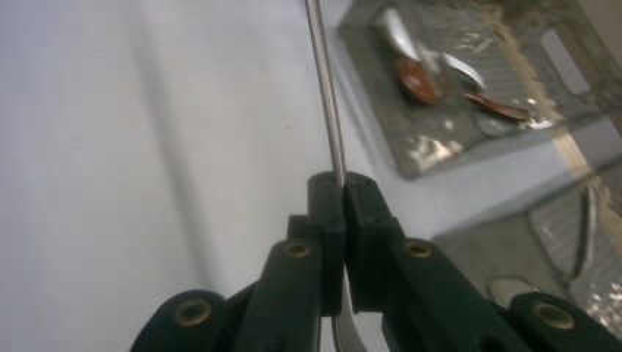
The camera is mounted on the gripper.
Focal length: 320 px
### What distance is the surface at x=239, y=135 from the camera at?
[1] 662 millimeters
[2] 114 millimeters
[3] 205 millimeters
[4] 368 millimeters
3

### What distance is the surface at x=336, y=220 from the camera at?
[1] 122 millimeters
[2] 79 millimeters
2

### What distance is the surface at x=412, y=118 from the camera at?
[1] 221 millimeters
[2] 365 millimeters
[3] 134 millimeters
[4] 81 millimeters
1

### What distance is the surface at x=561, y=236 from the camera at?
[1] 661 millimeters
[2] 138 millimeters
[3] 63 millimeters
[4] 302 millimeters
4

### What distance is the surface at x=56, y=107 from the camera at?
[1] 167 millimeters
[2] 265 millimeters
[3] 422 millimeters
1

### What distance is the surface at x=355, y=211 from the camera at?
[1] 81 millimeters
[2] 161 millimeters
1

